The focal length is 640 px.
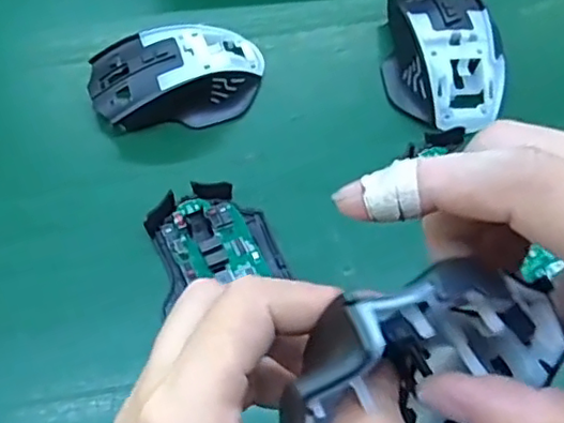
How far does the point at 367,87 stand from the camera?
434mm

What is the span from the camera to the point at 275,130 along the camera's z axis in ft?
1.363

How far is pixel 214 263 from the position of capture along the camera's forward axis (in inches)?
14.17

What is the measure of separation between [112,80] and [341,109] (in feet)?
0.491

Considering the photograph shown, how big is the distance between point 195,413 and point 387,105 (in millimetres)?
305

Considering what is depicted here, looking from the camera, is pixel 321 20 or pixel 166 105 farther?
pixel 321 20

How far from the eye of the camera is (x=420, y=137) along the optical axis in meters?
0.411

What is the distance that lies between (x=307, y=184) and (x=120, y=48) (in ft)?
0.502

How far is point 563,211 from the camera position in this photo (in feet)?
0.470

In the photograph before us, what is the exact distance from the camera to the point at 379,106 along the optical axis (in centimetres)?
42.5

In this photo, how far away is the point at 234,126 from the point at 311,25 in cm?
10.4

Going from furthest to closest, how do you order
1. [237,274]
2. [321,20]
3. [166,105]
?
[321,20]
[166,105]
[237,274]

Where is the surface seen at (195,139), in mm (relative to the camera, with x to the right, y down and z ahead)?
(-58, -47, 412)

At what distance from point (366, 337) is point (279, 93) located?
29.5cm

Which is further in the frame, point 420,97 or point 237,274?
point 420,97

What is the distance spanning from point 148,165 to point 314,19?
6.48 inches

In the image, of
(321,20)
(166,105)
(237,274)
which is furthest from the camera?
(321,20)

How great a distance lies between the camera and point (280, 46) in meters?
0.448

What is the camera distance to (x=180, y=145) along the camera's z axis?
0.410m

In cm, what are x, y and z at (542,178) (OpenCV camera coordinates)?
(5.3, -0.7, 14.4)

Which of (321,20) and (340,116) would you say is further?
(321,20)

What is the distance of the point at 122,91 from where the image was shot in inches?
15.61

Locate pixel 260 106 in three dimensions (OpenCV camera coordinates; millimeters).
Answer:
(-16, -70, 422)
